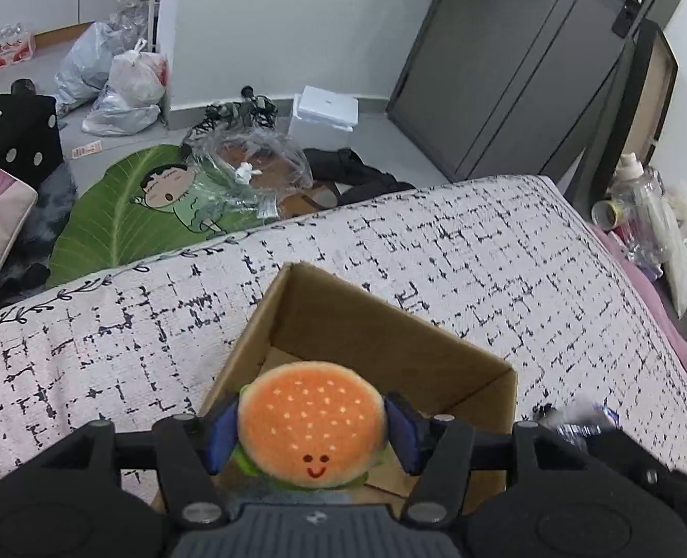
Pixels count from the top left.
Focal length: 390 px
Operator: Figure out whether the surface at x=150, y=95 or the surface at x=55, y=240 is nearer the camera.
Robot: the surface at x=55, y=240
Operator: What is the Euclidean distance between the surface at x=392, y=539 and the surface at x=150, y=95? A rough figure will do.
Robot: 1250 mm
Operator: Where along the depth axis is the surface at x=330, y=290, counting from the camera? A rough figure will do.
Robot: 219 mm
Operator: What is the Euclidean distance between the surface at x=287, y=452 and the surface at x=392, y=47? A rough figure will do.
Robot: 1531 mm
